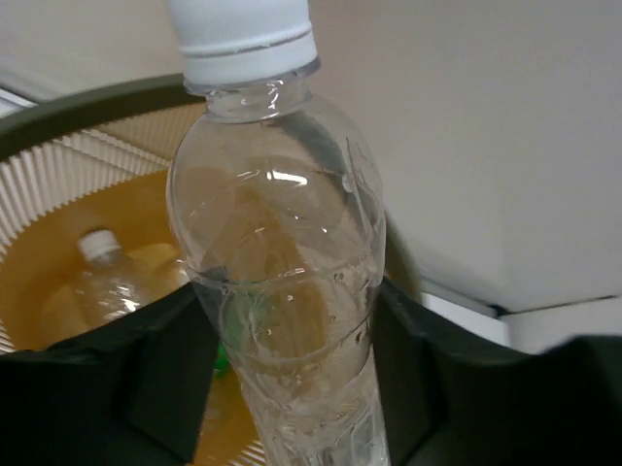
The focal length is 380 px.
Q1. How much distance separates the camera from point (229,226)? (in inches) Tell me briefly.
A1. The depth is 4.7 in.

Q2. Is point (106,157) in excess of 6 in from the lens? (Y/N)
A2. Y

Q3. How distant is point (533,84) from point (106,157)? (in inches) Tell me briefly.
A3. Close to 14.5 in.

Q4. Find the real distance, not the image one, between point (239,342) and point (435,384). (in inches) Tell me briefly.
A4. Around 3.0 in, point to point.

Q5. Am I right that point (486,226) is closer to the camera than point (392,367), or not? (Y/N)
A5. N

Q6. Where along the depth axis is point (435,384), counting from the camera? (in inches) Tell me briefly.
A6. Looks like 2.6 in.

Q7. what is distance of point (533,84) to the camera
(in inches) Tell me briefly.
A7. 13.8 in or so.

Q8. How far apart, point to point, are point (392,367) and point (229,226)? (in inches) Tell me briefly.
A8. 2.5 in or so.

